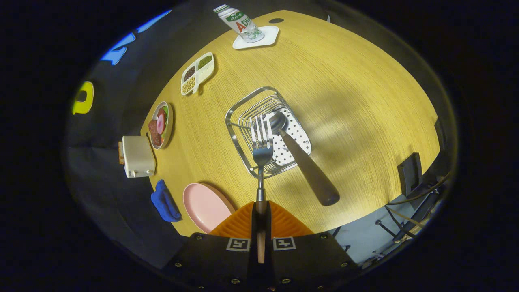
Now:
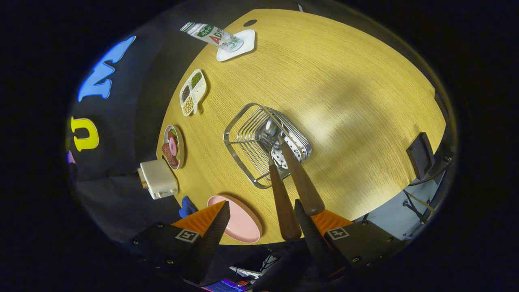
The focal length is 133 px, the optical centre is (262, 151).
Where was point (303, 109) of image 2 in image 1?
[308, 108]
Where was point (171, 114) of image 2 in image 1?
[168, 91]
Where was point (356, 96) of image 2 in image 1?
[361, 107]
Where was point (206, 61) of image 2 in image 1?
[220, 47]
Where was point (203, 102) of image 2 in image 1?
[205, 84]
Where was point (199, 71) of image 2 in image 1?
[211, 54]
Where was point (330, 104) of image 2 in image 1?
[336, 108]
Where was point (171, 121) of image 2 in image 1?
[166, 97]
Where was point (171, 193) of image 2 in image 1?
[147, 174]
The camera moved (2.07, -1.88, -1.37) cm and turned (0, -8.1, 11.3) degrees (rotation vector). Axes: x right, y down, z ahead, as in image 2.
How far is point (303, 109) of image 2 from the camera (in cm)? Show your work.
Match in image 1: (308, 108)
Lens distortion: too large to triangulate
Depth by eye ≈ 21.5 cm
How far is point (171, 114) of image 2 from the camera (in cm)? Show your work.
Match in image 1: (168, 91)
Lens distortion: too large to triangulate
Depth by eye ≈ 48.5 cm
